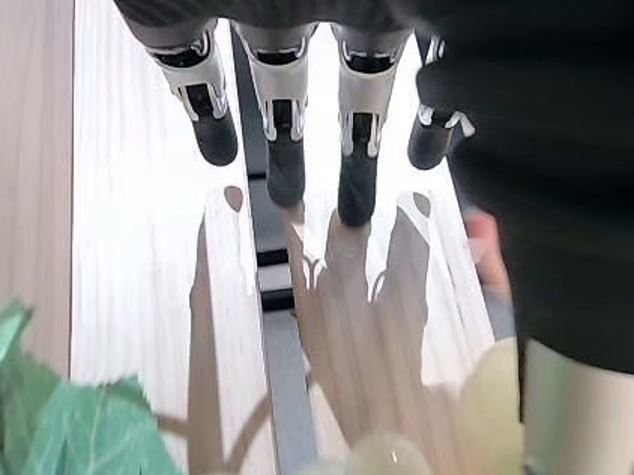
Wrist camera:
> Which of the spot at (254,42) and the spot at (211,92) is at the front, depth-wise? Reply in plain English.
The spot at (254,42), I think.
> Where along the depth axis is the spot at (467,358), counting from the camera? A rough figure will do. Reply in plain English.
It's 15 centimetres away.
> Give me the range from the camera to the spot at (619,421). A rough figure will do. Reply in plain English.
I'd say 6 centimetres.
